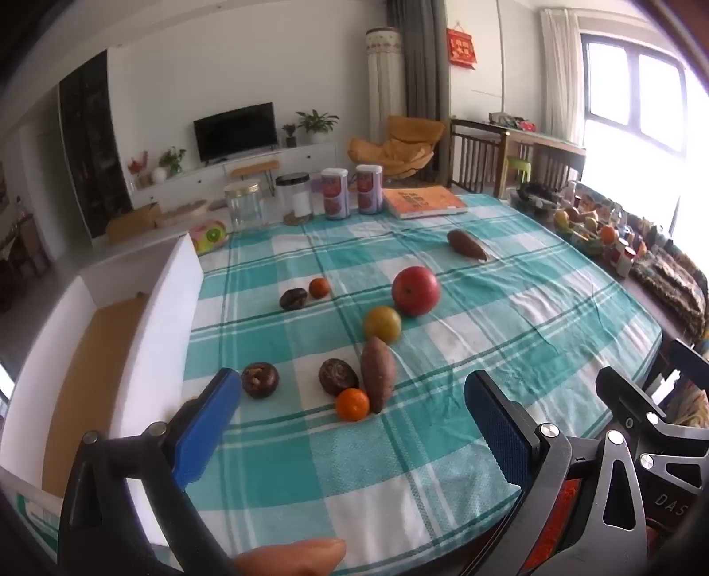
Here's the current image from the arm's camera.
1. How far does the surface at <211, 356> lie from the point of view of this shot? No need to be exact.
The surface at <211, 356> sits about 33 cm away.
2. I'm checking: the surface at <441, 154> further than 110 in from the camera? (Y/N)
N
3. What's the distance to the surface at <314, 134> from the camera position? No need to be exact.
Roughly 248 cm from the viewpoint.
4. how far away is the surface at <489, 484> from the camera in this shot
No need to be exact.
The depth is 19 cm.
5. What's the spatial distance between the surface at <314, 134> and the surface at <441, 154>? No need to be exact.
Straight line: 130 cm.
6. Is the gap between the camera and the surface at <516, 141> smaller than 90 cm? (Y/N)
N
